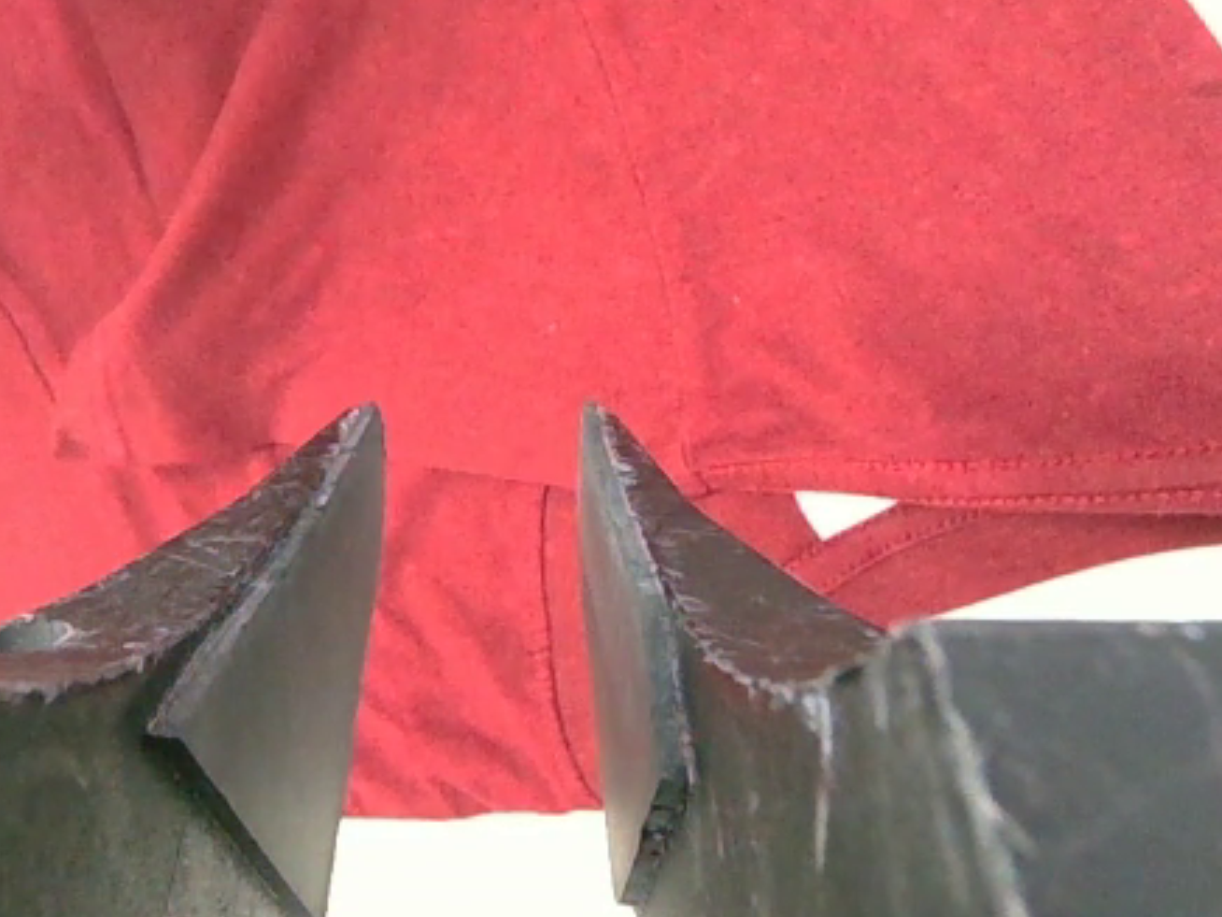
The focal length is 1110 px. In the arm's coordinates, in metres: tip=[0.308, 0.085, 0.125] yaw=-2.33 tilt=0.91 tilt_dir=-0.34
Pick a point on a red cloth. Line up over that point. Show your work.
Red cloth: at (528, 26)
Where the gripper would land: (726, 353)
Error right in the image ≈ -0.049 m
Error up in the image ≈ 0.076 m
Image right, in the arm's axes = (cos(yaw), sin(yaw)) = (cos(-2.33), sin(-2.33)) = (-0.688, -0.725)
Image up, in the arm's axes = (-sin(yaw), cos(yaw)) = (0.725, -0.688)
Move = error right * image right + error up * image up = -0.049 * (-0.688, -0.725) + 0.076 * (0.725, -0.688) = (0.089, -0.017) m
New position = tip + move = (0.308, 0.085) + (0.089, -0.017) = (0.397, 0.068) m
Distance to move = sqrt(0.089^2 + (-0.017)^2) = 0.091 m
Lined up already (within 0.02 m)? 0.091 >= 0.02, so no
